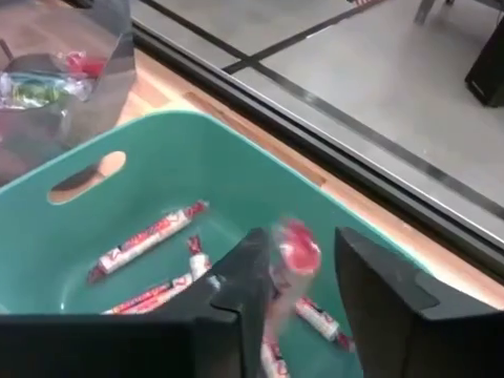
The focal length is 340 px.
I need to move sideways to line up with the red-and-white stick candy @ [320, 318], and the move is 1.6 cm to the right.
Distance from the claw tips to the green bin @ [38, 219] is estimated at 15.3 cm.
Going by the hand-eye camera, the hand must shift toward the red-and-white stick candy @ [320, 318] down.
In this image, the depth of the red-and-white stick candy @ [320, 318] is roughly 20.8 cm.
